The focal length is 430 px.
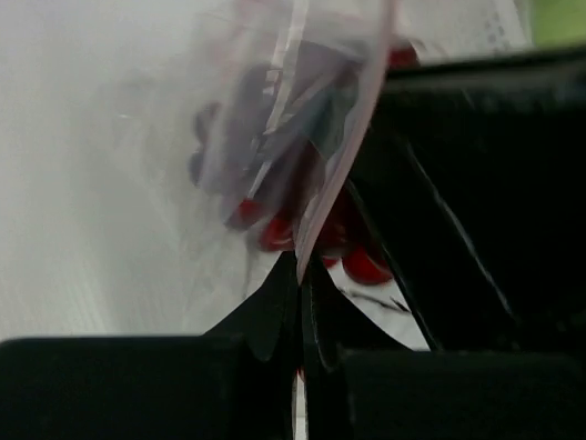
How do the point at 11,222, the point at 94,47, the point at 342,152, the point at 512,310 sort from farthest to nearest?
the point at 94,47
the point at 11,222
the point at 342,152
the point at 512,310

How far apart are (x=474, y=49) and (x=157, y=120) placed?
0.27 metres

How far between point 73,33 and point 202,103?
9.3 centimetres

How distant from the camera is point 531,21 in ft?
1.17

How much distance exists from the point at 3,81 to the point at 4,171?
56mm

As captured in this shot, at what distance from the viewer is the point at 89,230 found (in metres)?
0.27

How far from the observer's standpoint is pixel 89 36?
0.926 ft

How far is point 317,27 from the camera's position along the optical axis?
0.33 meters

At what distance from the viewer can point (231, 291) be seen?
0.29 m

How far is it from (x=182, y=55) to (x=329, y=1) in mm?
125

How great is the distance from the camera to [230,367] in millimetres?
35

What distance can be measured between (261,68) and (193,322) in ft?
0.60

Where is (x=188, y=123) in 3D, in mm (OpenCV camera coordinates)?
(-72, -66, 295)

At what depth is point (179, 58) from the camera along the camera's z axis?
0.30 metres

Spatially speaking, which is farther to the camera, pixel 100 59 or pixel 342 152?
pixel 100 59

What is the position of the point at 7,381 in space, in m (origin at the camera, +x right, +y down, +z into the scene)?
(-0.022, 0.012, 0.033)

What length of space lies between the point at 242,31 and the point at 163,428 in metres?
0.32

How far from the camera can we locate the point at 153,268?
0.28 m

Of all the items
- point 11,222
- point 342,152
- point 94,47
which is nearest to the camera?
point 342,152

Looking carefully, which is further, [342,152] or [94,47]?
[94,47]

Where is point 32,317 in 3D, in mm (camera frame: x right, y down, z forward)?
(-152, 56, 253)

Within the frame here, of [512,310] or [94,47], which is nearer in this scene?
[512,310]

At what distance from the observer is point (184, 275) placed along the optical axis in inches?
11.27
